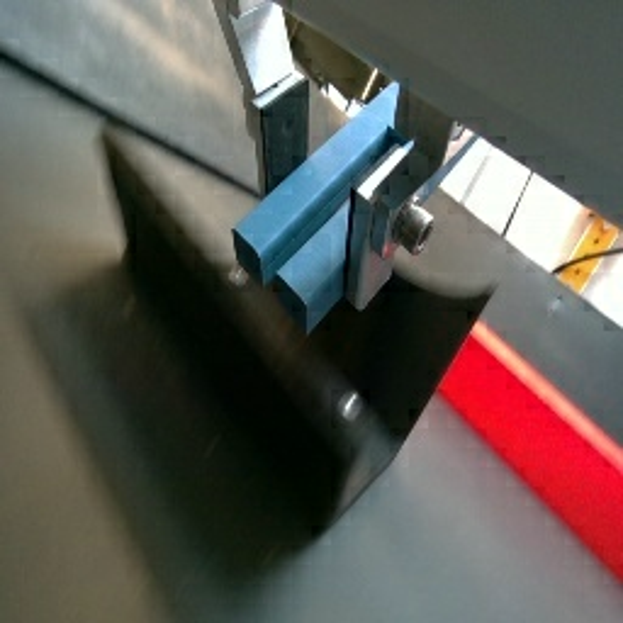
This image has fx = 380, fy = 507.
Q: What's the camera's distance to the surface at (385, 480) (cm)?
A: 16.3 cm
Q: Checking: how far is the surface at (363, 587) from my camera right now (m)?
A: 0.110 m
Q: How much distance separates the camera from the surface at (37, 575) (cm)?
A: 6.5 cm
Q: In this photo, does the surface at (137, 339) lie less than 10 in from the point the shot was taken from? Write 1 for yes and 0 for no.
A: 1
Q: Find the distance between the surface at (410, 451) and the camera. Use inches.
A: 7.9 in
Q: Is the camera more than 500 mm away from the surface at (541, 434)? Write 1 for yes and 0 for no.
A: 0
